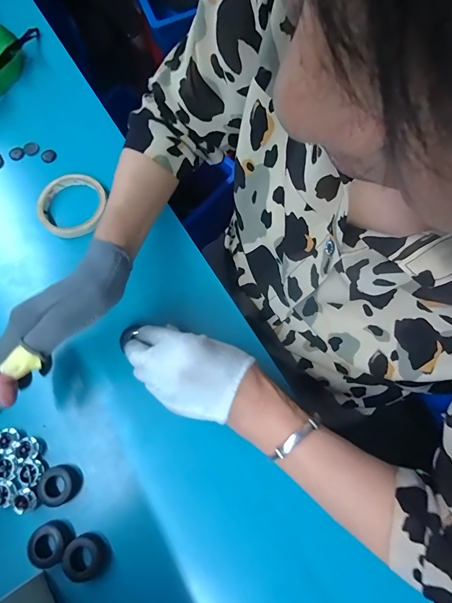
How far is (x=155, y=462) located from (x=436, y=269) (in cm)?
33.1

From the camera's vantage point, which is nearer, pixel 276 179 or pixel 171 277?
pixel 276 179

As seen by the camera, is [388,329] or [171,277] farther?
[171,277]

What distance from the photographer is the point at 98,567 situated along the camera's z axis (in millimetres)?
344

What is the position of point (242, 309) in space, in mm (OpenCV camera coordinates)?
(23, 11, 473)

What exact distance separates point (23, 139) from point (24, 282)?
0.297 meters

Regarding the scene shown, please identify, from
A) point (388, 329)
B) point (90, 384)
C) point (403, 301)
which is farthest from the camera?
point (90, 384)

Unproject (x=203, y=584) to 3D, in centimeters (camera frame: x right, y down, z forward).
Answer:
(-2.2, 27.7, 34.2)

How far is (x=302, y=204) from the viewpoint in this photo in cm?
27.6

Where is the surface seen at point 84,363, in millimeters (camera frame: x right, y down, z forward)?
(-171, 74, 420)

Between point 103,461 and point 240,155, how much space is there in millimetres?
347

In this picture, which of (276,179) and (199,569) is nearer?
(276,179)

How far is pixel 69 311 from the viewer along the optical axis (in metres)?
0.308

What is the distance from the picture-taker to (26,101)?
0.566m

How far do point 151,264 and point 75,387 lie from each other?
0.570 ft

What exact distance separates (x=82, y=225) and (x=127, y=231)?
0.423 feet

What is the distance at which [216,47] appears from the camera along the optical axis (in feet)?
0.968

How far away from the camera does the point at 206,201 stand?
901mm

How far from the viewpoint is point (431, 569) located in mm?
266

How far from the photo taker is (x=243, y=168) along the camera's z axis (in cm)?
32.0

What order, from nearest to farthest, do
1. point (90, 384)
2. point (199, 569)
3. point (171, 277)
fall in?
point (199, 569) < point (90, 384) < point (171, 277)

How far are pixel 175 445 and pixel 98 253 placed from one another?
220mm

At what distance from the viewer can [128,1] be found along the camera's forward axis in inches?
47.75
